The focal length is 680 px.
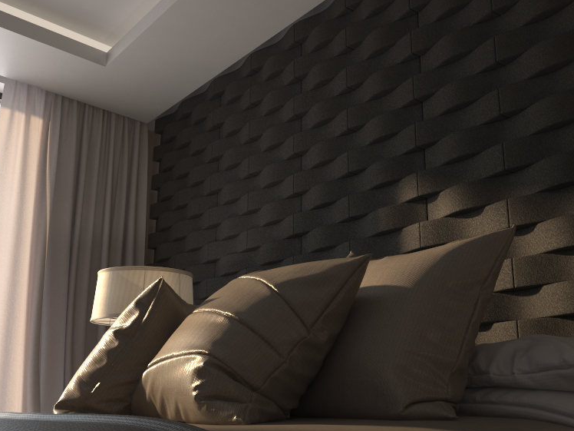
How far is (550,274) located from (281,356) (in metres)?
0.96

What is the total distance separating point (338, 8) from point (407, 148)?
91 cm

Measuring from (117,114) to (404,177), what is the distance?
262cm

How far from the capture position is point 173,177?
4.36m

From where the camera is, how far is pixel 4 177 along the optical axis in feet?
13.1

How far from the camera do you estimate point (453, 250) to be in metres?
1.67

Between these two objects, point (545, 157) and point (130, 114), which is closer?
point (545, 157)

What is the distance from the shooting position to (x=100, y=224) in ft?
14.6

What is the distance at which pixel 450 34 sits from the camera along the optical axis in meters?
2.51

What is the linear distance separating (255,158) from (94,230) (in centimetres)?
142

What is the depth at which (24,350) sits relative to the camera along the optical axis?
3.94m

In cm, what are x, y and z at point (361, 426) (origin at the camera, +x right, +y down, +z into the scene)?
(14, 40, 129)

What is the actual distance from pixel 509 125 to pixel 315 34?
1301 millimetres

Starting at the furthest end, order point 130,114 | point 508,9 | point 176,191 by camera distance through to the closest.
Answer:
point 130,114 → point 176,191 → point 508,9

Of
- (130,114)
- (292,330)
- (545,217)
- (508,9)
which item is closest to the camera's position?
(292,330)

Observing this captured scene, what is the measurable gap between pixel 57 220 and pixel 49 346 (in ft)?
2.43

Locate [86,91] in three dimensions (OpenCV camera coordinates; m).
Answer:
(-1.23, -0.77, 4.28)

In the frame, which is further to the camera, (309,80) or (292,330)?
(309,80)

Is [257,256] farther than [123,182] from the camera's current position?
No

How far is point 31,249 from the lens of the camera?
4100mm

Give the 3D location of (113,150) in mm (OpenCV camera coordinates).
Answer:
(-1134, -425, 4569)

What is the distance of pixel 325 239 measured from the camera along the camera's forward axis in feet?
9.67

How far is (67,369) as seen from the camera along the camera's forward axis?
13.1ft
